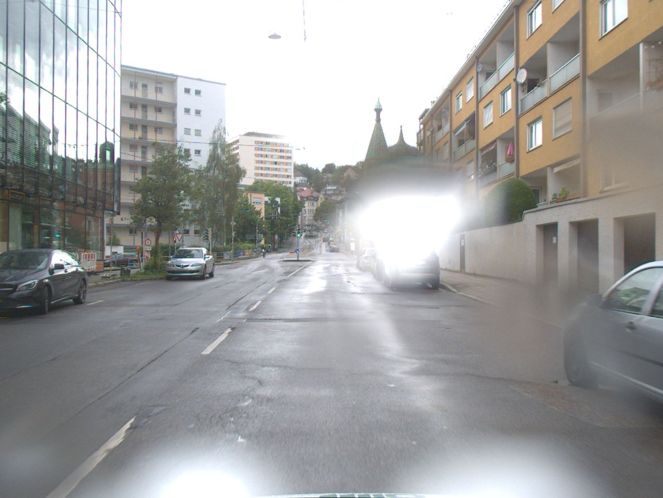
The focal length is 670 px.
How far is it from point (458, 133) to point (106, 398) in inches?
1732

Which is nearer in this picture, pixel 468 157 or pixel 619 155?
pixel 619 155

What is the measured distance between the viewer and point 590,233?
1958cm

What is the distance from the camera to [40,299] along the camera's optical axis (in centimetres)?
1496

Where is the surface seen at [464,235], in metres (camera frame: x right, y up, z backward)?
(7.03, 0.68, -35.24)

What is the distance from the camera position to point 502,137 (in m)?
40.8

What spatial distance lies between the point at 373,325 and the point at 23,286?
25.5ft

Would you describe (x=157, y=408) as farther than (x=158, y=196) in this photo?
No

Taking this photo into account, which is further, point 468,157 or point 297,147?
point 297,147

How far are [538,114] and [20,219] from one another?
24.9 meters

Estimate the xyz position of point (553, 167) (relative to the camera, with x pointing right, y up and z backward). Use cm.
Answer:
(1056, 369, -3168)

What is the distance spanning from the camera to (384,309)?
653 inches

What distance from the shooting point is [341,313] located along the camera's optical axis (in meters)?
15.4

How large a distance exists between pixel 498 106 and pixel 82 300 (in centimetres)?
2972

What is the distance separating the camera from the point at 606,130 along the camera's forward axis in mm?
25405

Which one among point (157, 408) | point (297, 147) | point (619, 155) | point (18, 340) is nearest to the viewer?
point (157, 408)

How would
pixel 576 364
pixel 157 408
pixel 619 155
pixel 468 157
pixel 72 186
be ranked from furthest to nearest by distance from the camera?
pixel 468 157, pixel 72 186, pixel 619 155, pixel 576 364, pixel 157 408

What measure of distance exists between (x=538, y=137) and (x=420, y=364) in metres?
27.1

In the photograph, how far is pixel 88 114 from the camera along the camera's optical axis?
102 feet

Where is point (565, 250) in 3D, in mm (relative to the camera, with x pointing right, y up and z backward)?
(7284, -40, -20813)

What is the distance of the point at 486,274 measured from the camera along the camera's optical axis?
30.6 m

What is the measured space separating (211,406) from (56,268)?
10.8 metres

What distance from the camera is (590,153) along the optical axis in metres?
26.7
